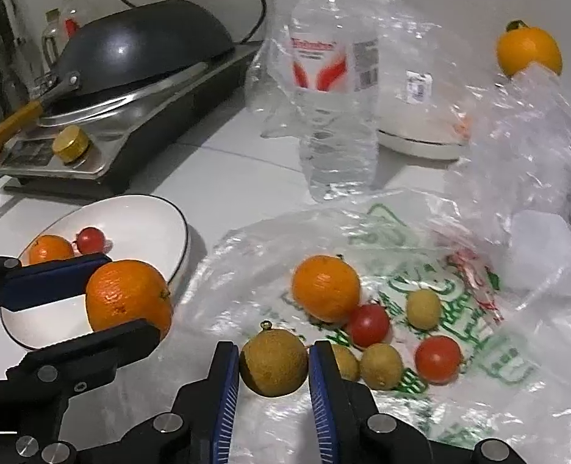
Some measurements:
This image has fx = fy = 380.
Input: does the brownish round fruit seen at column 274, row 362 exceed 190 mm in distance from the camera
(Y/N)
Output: N
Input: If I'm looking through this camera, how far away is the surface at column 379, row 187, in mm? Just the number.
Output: 359
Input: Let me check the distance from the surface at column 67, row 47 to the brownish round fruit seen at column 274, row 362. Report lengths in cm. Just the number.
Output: 58.2
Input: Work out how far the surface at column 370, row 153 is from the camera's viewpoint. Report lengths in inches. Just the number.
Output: 12.4
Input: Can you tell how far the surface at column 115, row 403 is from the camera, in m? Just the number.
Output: 0.204
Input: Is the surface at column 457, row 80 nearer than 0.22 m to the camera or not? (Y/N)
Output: N
